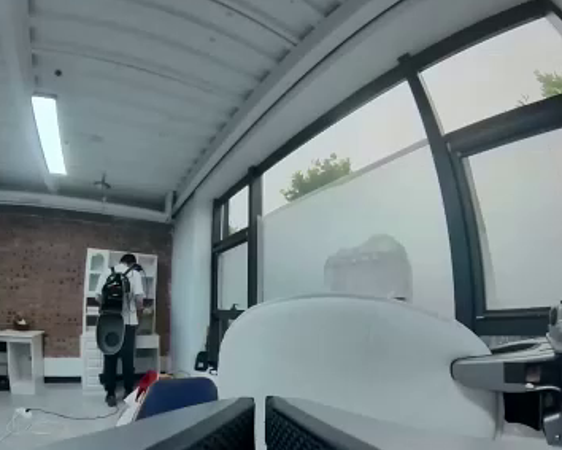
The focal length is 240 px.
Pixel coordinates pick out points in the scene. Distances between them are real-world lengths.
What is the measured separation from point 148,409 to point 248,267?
1.718 metres

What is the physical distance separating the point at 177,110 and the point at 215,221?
63.20 inches

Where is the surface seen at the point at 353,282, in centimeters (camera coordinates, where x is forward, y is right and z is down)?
(74.3, 23.5, 17.8)

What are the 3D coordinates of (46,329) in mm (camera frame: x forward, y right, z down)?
(2346, -3437, 1353)

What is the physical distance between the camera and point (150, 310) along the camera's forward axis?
3184 millimetres

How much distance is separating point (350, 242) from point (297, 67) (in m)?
1.355

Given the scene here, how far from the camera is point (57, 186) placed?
293.6 centimetres

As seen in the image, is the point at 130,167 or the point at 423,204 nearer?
the point at 423,204

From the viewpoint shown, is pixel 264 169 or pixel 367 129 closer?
pixel 367 129

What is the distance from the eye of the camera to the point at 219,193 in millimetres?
3397

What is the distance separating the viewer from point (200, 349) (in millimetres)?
2674

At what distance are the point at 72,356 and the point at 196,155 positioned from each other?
3.476 m

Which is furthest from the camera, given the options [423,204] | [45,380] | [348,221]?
[45,380]

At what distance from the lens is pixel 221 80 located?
2.006 m

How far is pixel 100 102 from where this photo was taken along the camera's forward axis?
1923mm

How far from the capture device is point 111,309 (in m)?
2.225

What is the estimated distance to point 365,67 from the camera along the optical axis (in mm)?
1620
